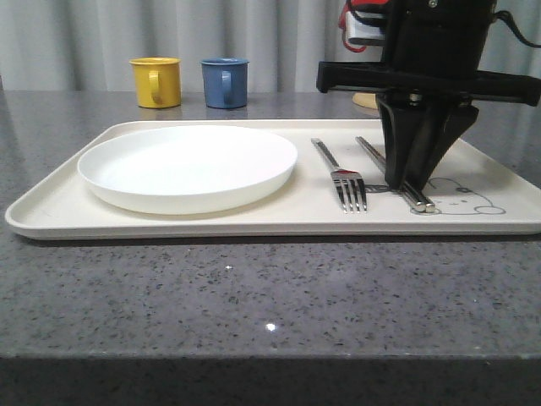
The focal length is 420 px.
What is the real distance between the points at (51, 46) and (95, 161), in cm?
50.8
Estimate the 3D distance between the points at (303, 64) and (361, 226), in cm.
55.6
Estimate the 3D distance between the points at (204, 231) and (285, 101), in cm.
62.1
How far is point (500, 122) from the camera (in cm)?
86.0
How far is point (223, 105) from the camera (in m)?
0.631
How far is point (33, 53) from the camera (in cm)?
74.7
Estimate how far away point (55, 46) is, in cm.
74.7
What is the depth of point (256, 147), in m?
0.427
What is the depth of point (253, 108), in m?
0.779
